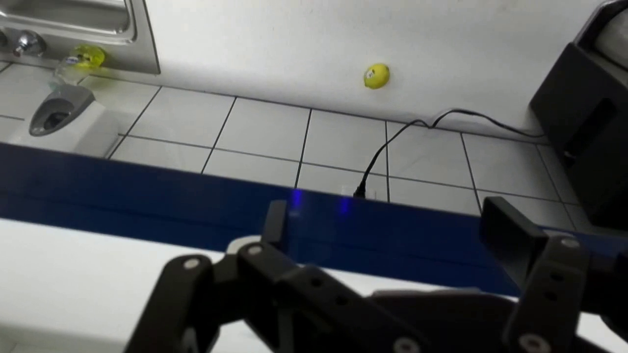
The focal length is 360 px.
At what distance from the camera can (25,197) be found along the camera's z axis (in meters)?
0.29

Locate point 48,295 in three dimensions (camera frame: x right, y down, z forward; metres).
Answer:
(-0.278, 0.128, 0.371)

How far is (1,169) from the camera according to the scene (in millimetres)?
303

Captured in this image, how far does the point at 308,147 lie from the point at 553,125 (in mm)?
556

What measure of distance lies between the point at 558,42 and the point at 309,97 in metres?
0.57

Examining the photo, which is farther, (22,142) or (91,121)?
(91,121)

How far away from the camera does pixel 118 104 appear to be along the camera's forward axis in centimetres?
88.3

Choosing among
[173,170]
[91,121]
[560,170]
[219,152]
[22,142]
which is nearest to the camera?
[173,170]

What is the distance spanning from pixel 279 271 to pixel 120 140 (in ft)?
2.73

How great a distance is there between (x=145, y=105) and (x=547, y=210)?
1.00 metres

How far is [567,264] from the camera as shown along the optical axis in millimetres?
100

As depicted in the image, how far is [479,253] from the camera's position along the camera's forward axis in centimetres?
30.5

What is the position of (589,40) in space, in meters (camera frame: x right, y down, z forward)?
(0.577, -0.280, 0.759)

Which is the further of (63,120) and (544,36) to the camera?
(544,36)

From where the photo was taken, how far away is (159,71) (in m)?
0.92

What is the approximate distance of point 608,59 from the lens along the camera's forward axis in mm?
735

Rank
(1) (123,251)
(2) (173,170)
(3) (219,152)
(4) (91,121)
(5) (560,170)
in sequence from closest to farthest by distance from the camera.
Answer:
(1) (123,251), (2) (173,170), (4) (91,121), (3) (219,152), (5) (560,170)

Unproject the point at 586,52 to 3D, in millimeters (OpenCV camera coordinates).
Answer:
(558, -249, 744)

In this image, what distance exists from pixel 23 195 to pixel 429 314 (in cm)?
33.4

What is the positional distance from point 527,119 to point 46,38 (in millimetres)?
1224

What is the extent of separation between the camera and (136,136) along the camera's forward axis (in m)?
0.82

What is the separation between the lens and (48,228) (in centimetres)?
27.6
